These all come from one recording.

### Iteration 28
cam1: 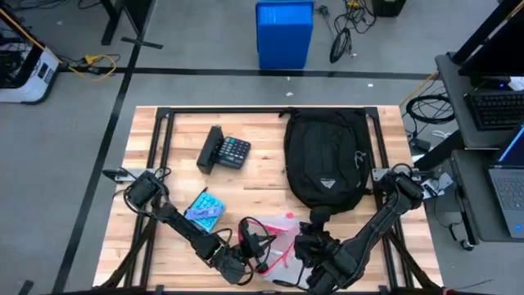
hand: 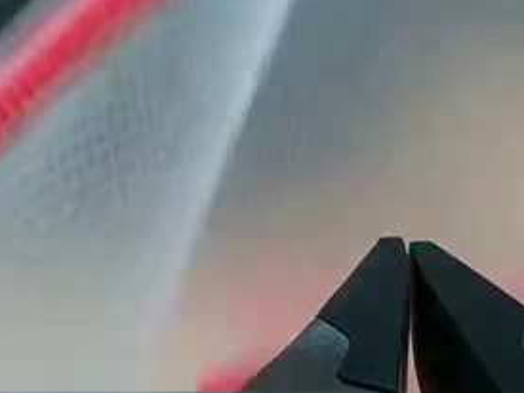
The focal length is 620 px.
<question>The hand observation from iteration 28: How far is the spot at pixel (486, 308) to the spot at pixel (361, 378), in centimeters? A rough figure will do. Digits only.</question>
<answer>2</answer>

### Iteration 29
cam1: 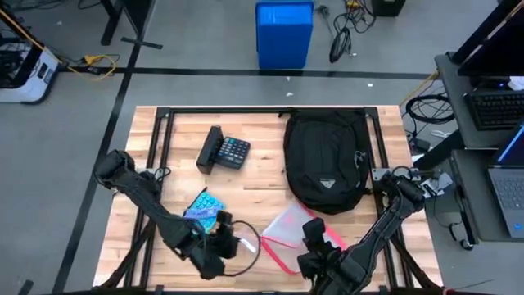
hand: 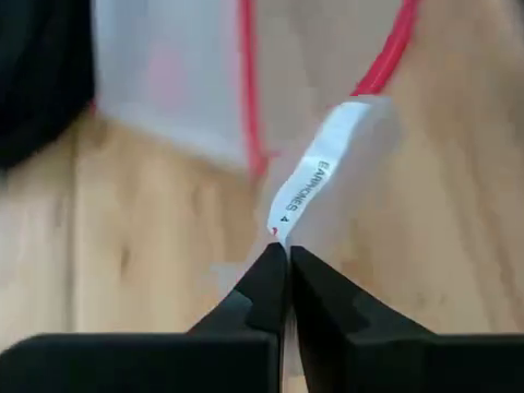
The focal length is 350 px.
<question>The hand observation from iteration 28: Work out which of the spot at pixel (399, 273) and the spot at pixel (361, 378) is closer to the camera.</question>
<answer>spot at pixel (361, 378)</answer>
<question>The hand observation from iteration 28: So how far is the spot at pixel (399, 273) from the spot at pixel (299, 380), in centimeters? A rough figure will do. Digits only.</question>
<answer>3</answer>
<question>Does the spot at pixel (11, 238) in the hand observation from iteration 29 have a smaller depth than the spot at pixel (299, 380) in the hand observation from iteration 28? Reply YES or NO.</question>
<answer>NO</answer>
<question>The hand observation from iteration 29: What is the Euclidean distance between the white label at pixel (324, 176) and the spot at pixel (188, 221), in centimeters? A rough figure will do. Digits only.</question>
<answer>17</answer>
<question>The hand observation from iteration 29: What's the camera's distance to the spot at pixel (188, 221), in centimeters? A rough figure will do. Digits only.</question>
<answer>27</answer>
